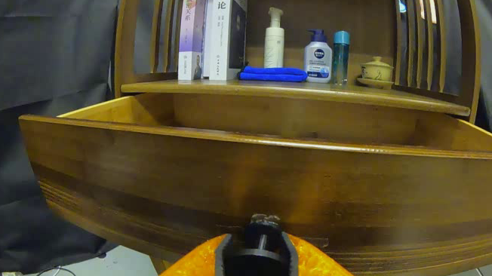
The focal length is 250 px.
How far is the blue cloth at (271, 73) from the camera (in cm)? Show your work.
True size ≈ 13.5 cm
Edge pixels: (240, 73), (306, 75)
Size in pixels = √((306 − 240)² + (75 − 73)²) = 66 px
Depth = focal length × true size ÷ size in pixels = 250 × 13.5 ÷ 66 = 51.1 cm
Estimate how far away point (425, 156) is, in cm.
11.7
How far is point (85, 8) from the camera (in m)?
0.633
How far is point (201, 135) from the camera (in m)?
0.131
